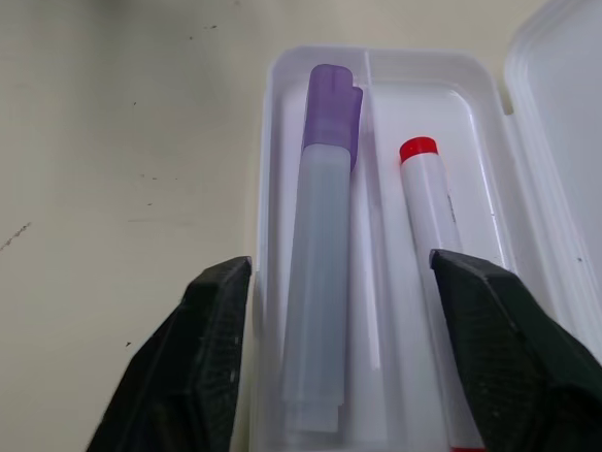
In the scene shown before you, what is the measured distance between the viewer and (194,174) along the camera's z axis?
144 millimetres

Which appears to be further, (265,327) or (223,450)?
(265,327)

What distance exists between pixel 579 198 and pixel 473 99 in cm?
6.0

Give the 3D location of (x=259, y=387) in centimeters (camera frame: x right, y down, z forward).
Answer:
(-1.1, 4.4, 11.0)

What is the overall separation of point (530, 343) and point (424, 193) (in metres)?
0.078

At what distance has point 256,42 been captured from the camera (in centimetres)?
17.5

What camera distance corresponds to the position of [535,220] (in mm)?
135

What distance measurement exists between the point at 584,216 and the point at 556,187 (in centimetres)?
1.4

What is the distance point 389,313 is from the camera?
124 mm

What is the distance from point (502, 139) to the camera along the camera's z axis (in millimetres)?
150

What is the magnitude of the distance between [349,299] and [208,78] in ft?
0.342

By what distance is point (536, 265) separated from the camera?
0.132 metres

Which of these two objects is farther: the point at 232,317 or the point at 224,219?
the point at 224,219

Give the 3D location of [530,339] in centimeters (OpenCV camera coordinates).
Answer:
(3.6, 1.8, 6.3)

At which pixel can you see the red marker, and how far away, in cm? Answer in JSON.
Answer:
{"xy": [433, 215], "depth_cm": 13.2}

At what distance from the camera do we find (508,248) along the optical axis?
0.459ft

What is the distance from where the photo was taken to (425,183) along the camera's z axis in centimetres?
13.6

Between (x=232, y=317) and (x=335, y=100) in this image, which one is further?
(x=335, y=100)
